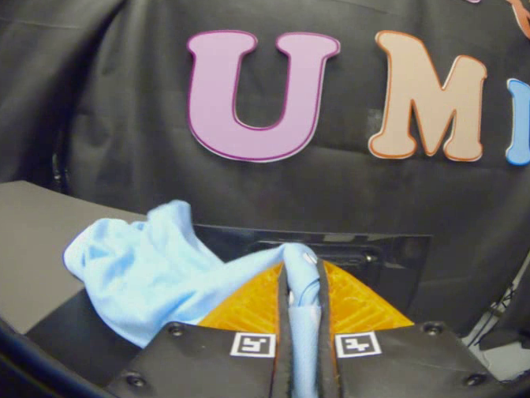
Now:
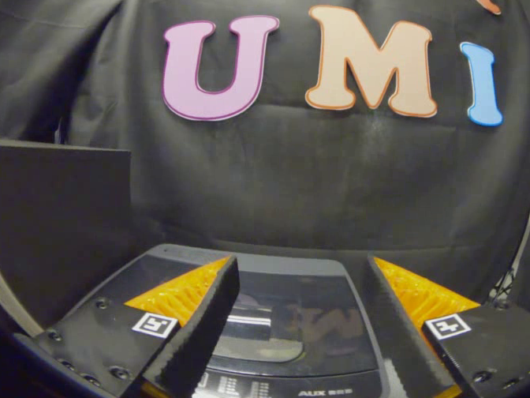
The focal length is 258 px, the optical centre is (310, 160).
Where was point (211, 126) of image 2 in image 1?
[254, 168]
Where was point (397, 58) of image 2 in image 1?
[457, 99]
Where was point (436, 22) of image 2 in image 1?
[488, 54]
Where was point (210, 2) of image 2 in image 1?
[248, 6]
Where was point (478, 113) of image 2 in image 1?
[514, 153]
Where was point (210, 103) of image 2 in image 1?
[252, 141]
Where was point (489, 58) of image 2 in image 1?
[529, 95]
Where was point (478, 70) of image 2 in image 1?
[519, 108]
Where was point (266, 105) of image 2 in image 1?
[319, 147]
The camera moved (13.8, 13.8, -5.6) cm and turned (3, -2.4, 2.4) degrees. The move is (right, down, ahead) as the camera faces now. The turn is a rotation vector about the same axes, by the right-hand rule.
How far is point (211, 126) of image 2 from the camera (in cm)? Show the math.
Same point in image 1: (254, 168)
Lens distortion: too large to triangulate
Estimated depth ≈ 56.6 cm
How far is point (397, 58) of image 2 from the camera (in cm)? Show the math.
Same point in image 1: (457, 99)
Lens distortion: too large to triangulate
Estimated depth ≈ 56.5 cm
